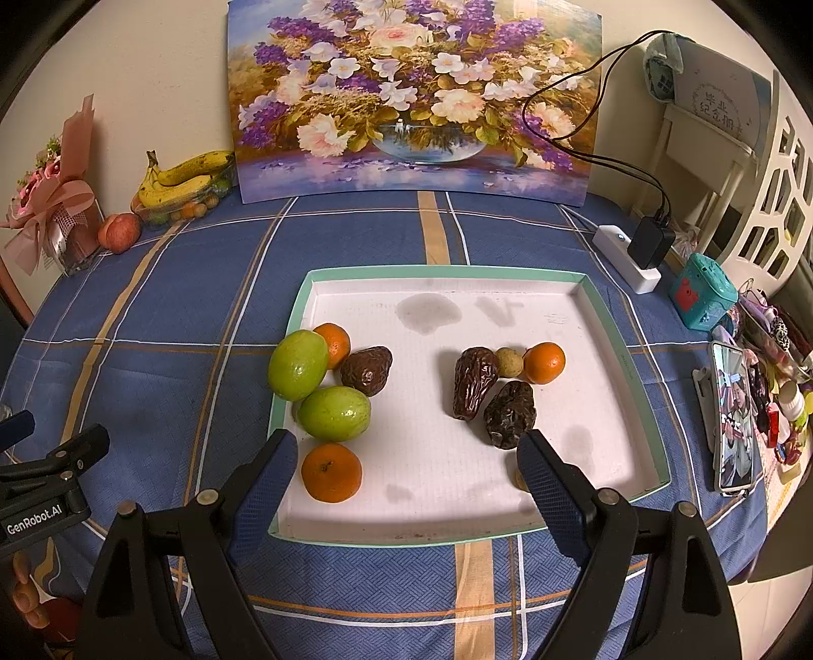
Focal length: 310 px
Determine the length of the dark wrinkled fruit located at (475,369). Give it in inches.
about 2.0 inches
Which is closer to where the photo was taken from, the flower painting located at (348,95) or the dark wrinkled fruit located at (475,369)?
the dark wrinkled fruit
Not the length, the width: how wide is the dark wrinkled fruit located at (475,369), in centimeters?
about 2.8 centimeters
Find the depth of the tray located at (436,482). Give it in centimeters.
about 19.7 centimeters
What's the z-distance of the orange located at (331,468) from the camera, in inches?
about 6.8 inches
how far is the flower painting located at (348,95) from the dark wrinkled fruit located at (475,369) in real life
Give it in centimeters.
about 41.5 centimeters
